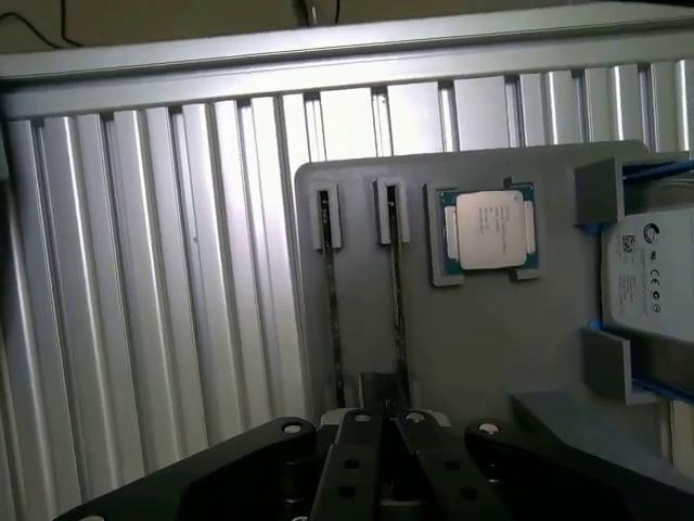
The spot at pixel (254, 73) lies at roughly 248 mm from the camera.
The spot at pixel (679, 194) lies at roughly 187 mm from the camera.
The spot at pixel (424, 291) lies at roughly 248 mm from the camera.
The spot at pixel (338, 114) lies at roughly 250 mm from the camera.
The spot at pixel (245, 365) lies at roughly 257 mm from the camera.
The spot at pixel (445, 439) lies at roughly 101 mm from the camera.
